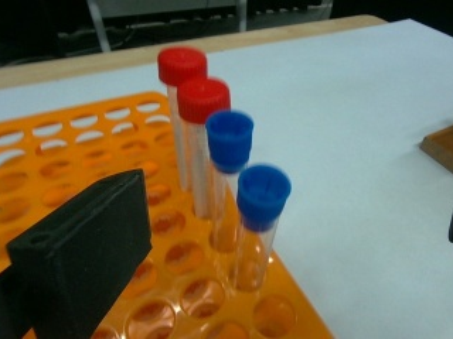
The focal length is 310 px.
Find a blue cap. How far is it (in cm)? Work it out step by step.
Location: (230, 125)
Edges: (229, 110), (229, 173)
Span in the image = 173 - 110 = 63 px
Real span ≈ 2.2 cm
Depth = focal length * real span / span in the image = 310 * 2.2 / 63 = 10.8 cm
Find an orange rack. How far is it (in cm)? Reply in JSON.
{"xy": [46, 151], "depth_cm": 19.7}
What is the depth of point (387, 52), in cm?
46.7
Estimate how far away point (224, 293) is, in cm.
13.7
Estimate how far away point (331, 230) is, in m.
0.224
